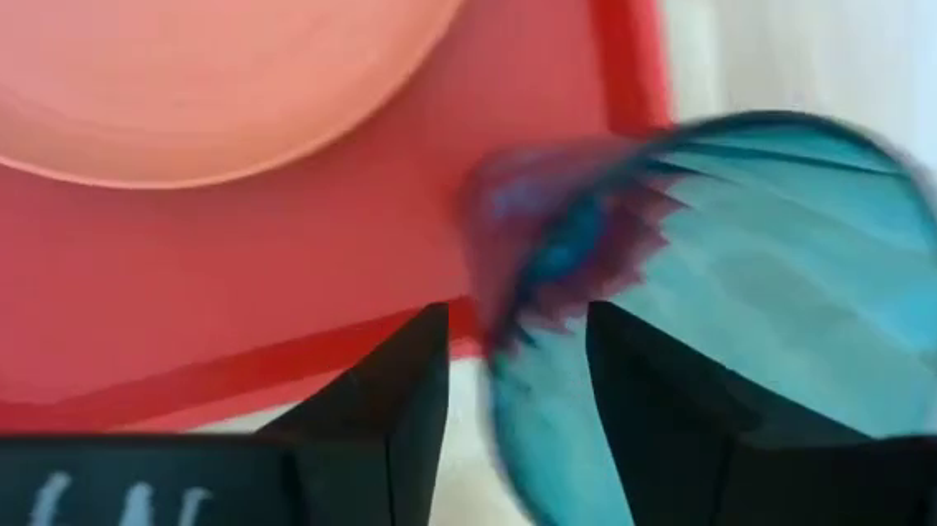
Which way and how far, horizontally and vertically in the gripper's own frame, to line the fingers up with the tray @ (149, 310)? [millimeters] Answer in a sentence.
Shift 143 mm to the left and 54 mm down.

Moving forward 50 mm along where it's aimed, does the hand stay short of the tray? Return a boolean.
true

